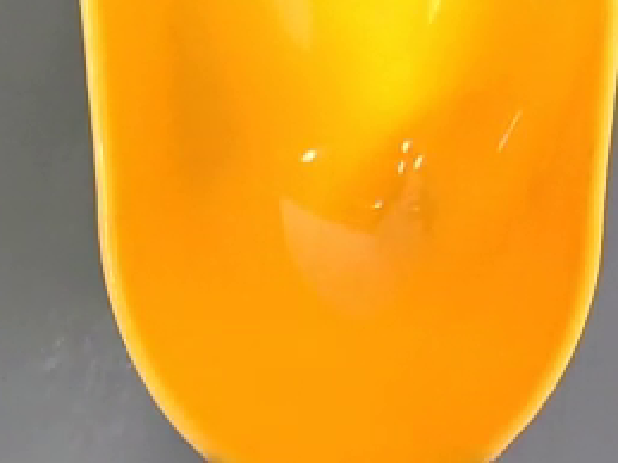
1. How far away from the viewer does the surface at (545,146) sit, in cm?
It's 11.0 centimeters away.
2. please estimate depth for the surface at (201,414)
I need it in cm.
Looks like 10.9 centimeters.
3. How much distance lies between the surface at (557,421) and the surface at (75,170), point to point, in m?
I'd say 0.119 meters.
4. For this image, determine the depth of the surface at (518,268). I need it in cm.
The surface at (518,268) sits about 11.0 centimeters away.
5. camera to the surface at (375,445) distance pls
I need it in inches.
About 4.3 inches.
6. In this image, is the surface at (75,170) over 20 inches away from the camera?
No
